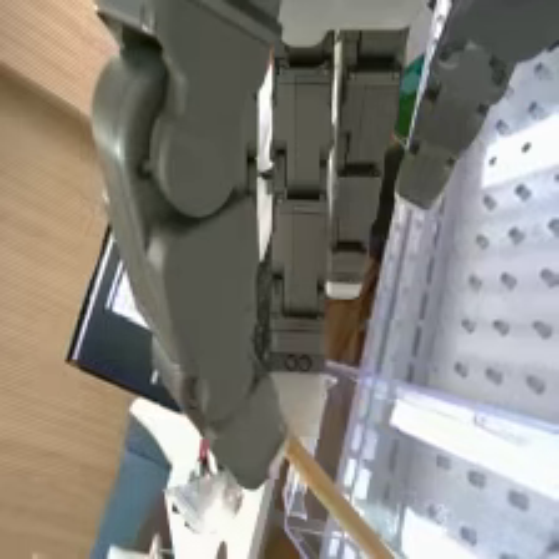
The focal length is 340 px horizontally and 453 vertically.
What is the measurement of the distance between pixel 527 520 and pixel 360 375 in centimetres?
10.4

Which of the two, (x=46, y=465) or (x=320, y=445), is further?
(x=46, y=465)

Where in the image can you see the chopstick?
(333, 495)

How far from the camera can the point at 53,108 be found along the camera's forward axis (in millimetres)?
2285

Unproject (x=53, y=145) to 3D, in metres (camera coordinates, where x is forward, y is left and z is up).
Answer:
(2.278, 1.542, 0.669)

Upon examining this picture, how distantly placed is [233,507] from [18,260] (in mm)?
2267

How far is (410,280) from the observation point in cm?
31.3

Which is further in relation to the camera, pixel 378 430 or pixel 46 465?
pixel 46 465

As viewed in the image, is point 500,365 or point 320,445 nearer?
point 500,365

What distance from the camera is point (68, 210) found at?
7.543 ft

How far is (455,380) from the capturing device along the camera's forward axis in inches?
9.60

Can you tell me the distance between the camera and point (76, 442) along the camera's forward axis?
2.246m

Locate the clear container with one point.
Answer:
(502, 422)

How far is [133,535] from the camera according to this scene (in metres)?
2.103

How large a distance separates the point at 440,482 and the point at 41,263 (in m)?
2.625

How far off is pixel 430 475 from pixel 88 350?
2.891 ft

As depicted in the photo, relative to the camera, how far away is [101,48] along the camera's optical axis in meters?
2.212

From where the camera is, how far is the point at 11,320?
7.055 feet

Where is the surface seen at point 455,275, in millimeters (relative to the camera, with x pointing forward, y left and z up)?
(269, -136, 1)
